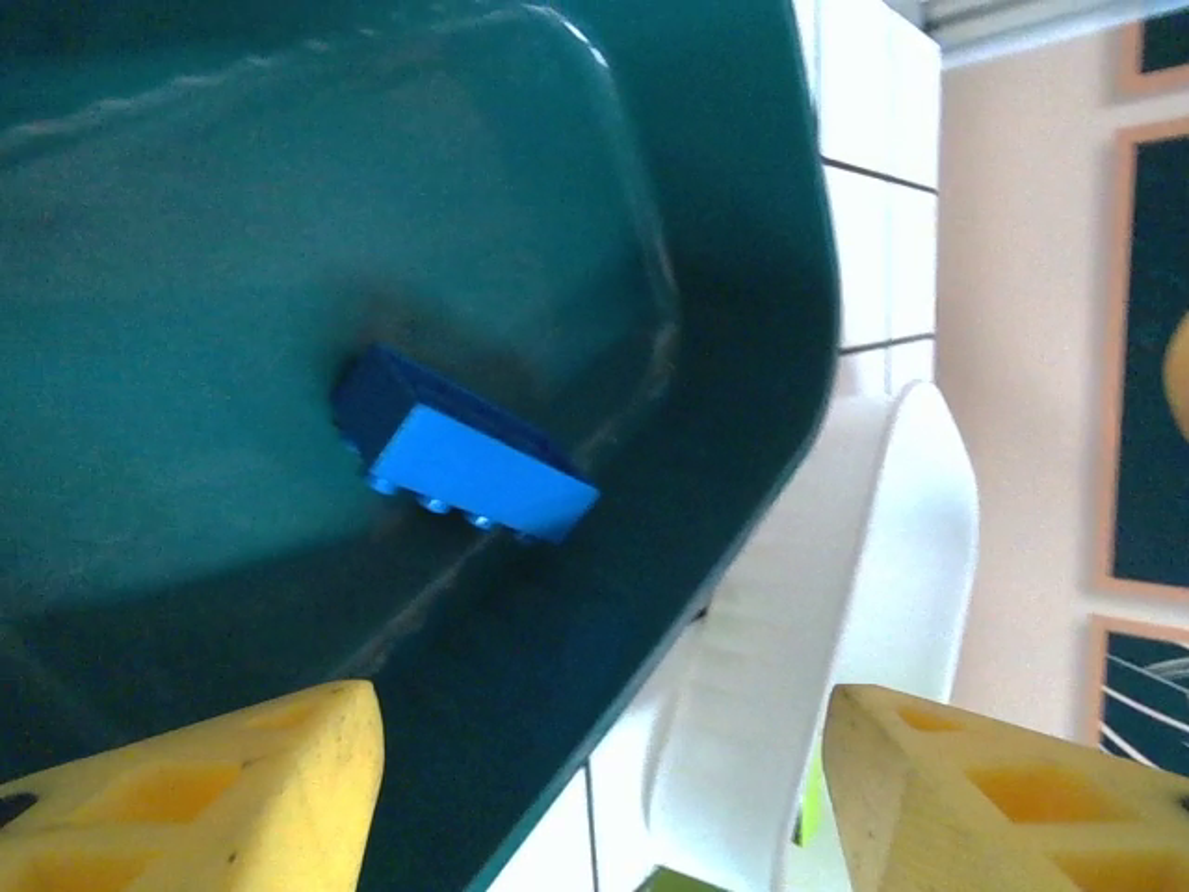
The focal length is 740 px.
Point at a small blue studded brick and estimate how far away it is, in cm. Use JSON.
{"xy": [474, 456], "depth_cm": 16.8}
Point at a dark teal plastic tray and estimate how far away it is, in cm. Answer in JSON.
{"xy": [223, 223], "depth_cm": 15.2}
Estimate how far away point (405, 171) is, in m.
0.19
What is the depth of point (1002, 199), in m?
0.54
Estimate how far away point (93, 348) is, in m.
0.14
